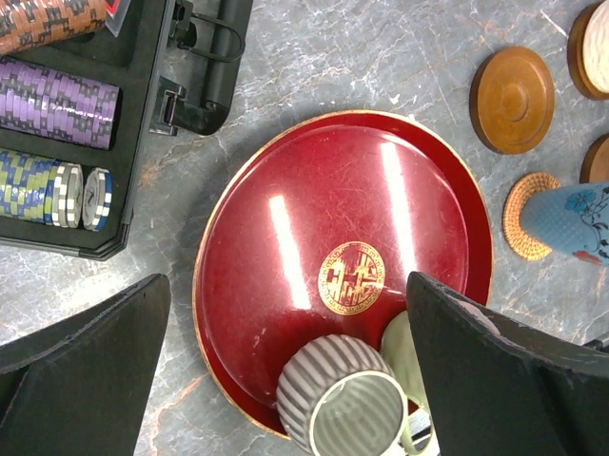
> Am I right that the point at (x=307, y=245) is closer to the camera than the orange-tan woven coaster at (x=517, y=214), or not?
Yes
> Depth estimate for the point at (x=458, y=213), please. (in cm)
~42.9 cm
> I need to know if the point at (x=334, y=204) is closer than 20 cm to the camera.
No
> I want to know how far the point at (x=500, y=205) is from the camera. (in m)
~0.456 m
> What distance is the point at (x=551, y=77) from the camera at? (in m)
~0.463 m
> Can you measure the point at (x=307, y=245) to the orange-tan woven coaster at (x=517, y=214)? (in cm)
~25.2 cm
